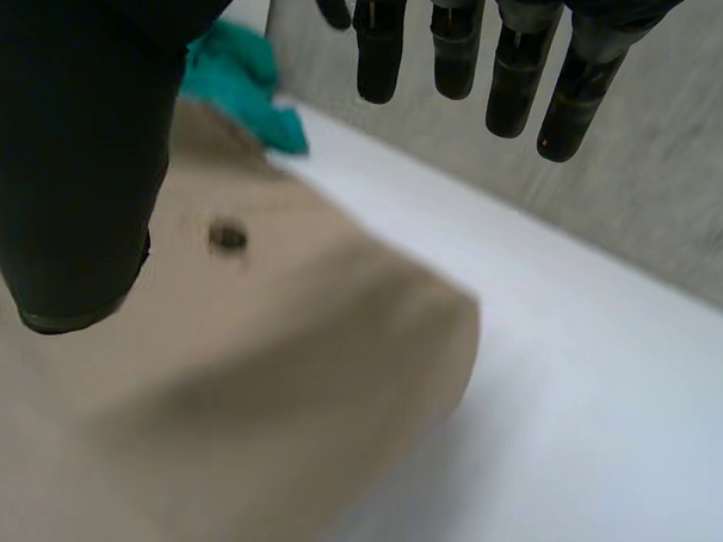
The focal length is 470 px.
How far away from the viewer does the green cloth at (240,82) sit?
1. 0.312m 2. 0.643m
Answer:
2
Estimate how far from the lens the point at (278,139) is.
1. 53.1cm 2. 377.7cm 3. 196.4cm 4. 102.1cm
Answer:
1
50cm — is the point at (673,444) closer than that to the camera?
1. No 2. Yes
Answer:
2
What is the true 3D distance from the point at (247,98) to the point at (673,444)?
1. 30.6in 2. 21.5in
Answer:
2
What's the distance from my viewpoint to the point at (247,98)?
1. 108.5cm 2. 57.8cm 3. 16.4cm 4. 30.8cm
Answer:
2
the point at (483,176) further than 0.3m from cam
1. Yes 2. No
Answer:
1
